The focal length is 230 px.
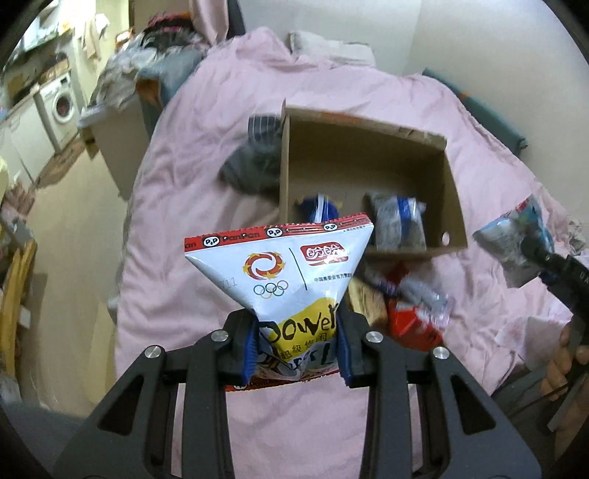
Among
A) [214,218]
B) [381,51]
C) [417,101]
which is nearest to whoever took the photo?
[214,218]

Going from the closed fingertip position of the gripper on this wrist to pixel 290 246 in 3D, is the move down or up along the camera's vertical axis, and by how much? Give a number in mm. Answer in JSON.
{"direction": "up", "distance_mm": 30}

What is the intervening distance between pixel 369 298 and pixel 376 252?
0.185ft

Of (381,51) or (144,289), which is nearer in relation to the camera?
(144,289)

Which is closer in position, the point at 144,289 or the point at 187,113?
the point at 144,289

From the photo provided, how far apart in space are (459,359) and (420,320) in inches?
5.55

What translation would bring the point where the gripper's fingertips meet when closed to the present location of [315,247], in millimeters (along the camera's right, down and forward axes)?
(9, -30, -26)

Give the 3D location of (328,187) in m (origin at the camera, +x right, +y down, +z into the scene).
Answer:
(0.055, -0.083, 0.373)

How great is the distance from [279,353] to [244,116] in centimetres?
57.1

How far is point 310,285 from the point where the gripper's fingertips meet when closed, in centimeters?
4.4

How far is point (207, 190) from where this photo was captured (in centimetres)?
37.5

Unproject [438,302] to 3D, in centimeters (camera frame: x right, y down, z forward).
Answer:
(22.0, 10.2, 29.0)

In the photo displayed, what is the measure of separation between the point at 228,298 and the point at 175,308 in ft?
0.233

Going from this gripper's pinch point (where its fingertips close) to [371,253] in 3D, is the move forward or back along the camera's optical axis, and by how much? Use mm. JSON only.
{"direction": "forward", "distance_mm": 138}

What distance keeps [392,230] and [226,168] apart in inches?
11.89

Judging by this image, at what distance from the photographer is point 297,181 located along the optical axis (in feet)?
1.205

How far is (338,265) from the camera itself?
100mm

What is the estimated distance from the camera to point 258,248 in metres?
0.099

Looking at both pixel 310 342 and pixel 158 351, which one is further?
pixel 310 342

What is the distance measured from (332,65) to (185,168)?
1001 mm

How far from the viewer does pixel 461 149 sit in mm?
622

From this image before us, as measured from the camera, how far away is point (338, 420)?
193 mm

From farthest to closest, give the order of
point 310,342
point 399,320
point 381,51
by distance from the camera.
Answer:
1. point 381,51
2. point 399,320
3. point 310,342

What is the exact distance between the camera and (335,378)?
0.746 feet

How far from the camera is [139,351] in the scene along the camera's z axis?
19.9 cm

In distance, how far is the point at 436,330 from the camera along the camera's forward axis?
217 mm

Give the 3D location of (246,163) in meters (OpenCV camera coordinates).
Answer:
(-0.087, -0.129, 0.384)
